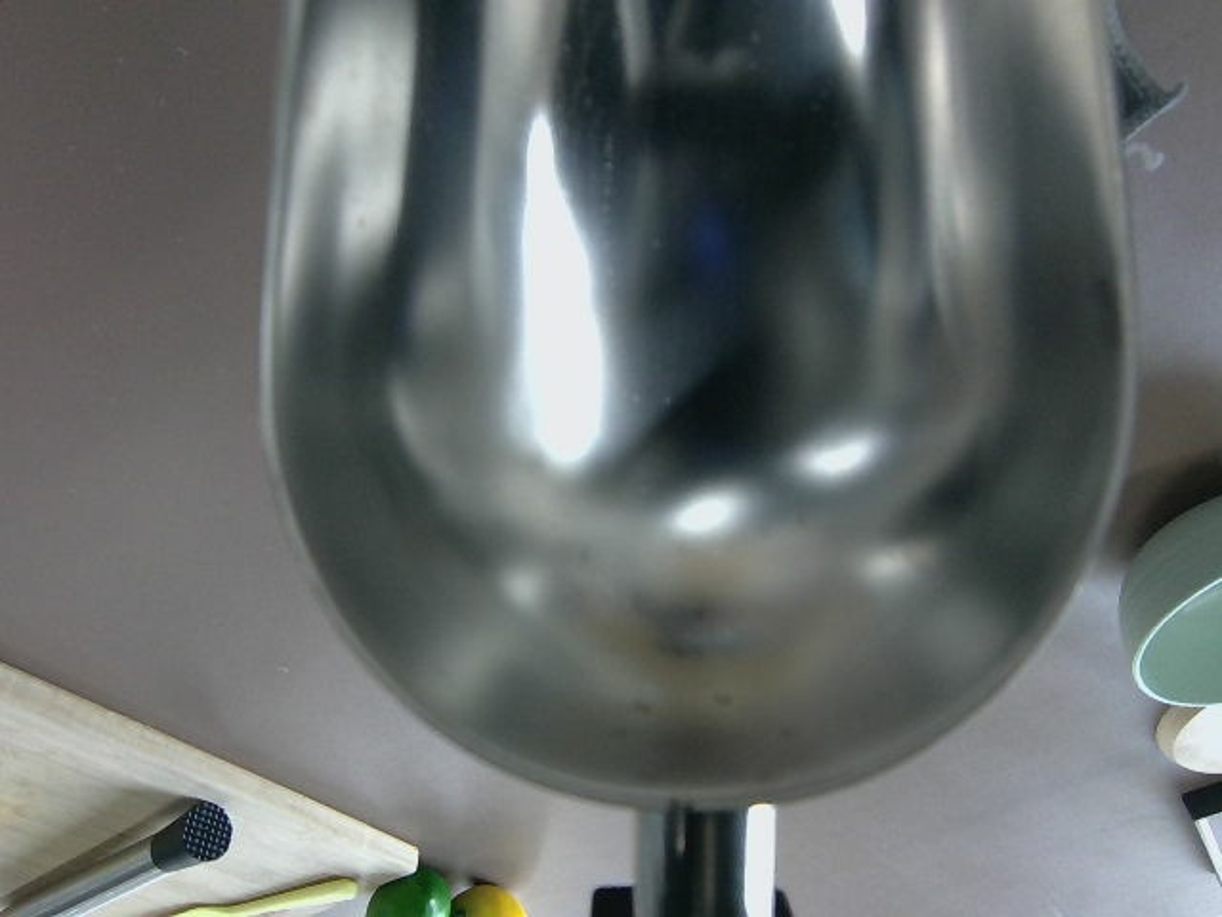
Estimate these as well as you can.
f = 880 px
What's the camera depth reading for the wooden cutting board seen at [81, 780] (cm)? 47.6 cm
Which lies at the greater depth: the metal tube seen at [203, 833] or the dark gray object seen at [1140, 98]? the metal tube
